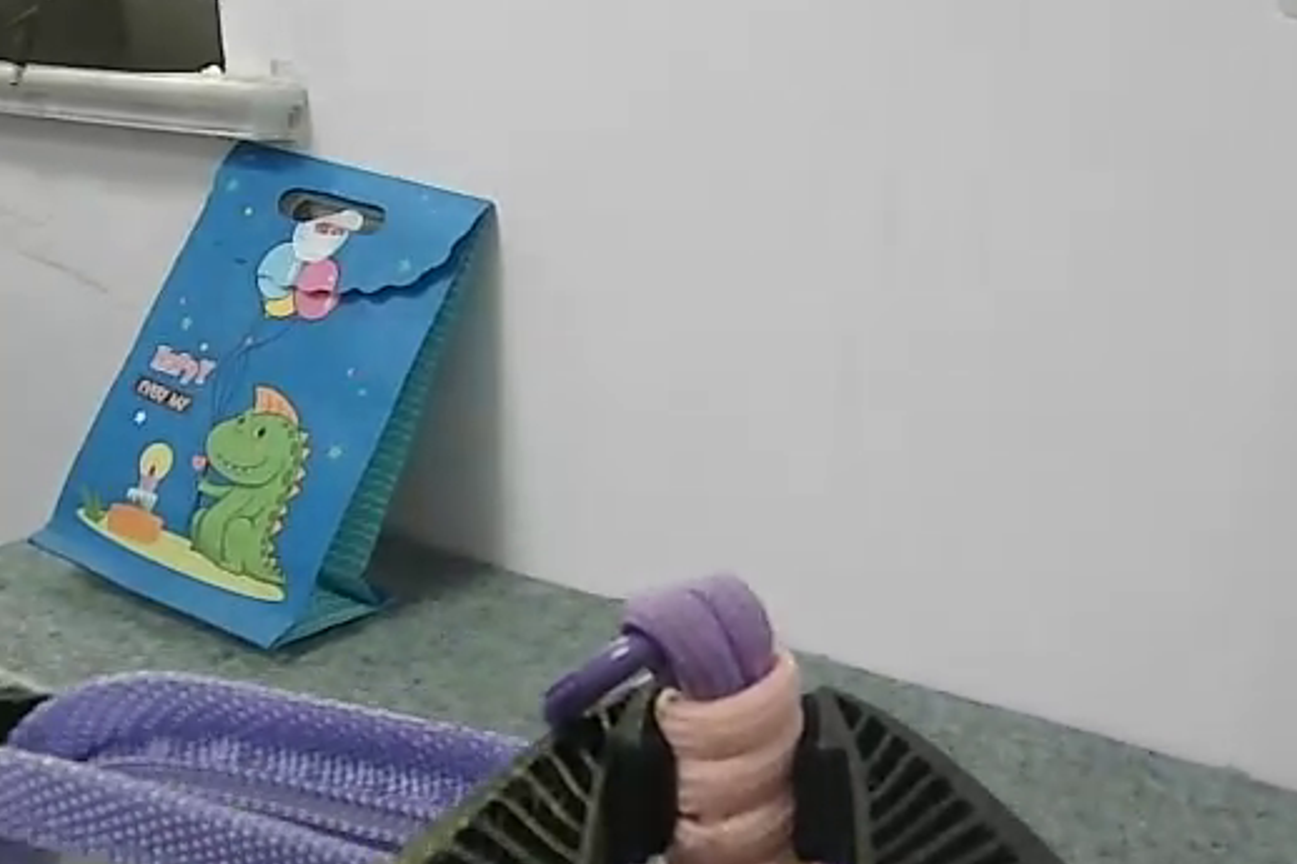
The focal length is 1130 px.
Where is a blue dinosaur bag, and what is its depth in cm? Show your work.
Position in the image: (234, 472)
Edge pixels: (188, 615), (375, 177)
Size in pixels = sqrt((375 - 188)^2 + (615 - 177)^2) = 476 px
Physical size ≈ 26.1 cm
Depth = focal length * physical size / size in pixels = 1130 * 26.1 / 476 = 62.0 cm
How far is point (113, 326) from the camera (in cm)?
80.0
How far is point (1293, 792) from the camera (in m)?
0.531
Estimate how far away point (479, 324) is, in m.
0.654
